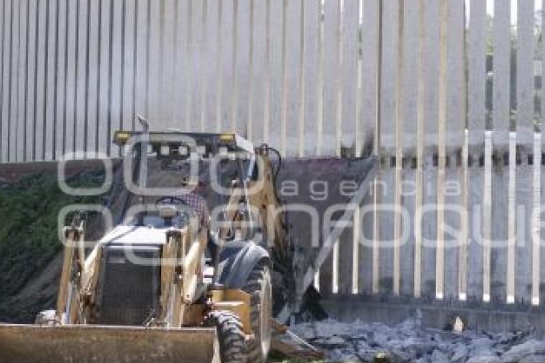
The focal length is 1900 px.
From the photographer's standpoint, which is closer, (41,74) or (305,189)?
(305,189)

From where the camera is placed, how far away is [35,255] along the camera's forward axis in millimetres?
25186

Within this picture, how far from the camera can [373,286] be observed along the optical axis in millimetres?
22302

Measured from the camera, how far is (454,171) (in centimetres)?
2143

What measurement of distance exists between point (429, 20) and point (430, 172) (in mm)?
1796

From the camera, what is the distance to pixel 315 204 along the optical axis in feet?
73.7

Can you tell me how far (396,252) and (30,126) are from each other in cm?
1146

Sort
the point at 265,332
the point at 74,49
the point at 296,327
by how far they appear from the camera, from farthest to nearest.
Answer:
the point at 74,49, the point at 296,327, the point at 265,332

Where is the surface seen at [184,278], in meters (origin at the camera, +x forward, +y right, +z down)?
(14.26, -0.66, 0.73)

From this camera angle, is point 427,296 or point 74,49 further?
point 74,49

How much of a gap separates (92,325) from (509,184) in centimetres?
801

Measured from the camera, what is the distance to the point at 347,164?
22788mm

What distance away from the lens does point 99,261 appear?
48.0 ft

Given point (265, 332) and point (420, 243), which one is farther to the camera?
point (420, 243)

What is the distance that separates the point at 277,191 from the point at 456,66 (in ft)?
8.31

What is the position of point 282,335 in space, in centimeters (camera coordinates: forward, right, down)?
(1885, 9, 153)

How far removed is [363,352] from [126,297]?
15.3 ft

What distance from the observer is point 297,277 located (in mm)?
21302

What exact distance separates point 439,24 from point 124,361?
9.91 meters

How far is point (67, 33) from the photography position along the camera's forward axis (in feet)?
101

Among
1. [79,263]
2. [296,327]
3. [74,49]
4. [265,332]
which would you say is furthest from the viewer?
[74,49]

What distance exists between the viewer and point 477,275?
2080 centimetres

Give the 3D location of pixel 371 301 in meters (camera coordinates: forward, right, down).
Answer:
(22.21, 1.16, 1.40)
